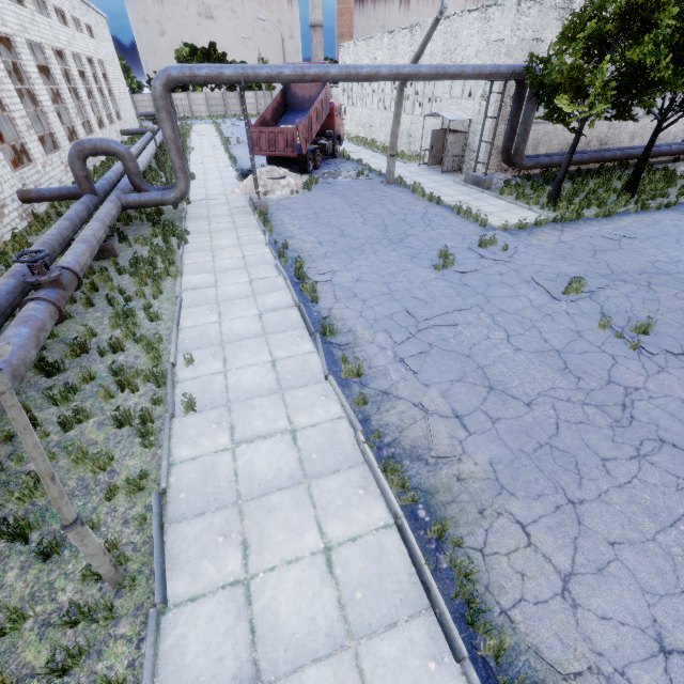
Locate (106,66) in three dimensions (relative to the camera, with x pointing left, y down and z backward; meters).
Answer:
(24.29, -28.37, -35.25)

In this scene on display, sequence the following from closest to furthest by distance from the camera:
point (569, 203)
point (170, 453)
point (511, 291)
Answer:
point (170, 453) → point (511, 291) → point (569, 203)

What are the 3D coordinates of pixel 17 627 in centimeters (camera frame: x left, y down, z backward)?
(363, 320, -382)

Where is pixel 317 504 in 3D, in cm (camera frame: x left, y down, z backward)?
(34, 233, -490)

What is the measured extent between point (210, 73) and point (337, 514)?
15.2 meters

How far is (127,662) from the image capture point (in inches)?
141

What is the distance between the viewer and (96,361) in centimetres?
750

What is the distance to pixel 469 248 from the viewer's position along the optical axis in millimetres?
12078

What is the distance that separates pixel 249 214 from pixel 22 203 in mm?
9795

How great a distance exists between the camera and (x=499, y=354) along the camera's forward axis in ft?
24.7

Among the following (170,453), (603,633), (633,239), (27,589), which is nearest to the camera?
(603,633)

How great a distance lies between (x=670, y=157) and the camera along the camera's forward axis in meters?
24.9

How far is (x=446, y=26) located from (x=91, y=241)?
78.1 ft

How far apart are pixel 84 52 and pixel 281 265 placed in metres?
34.4

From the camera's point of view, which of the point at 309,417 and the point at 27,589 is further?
the point at 309,417

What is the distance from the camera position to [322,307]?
30.2ft

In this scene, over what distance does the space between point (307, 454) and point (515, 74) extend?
64.6 ft

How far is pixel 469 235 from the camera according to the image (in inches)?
523

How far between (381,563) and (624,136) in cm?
3049

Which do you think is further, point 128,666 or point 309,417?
point 309,417

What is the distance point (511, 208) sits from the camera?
15969 mm

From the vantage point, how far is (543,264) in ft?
36.6

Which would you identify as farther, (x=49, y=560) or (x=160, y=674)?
(x=49, y=560)
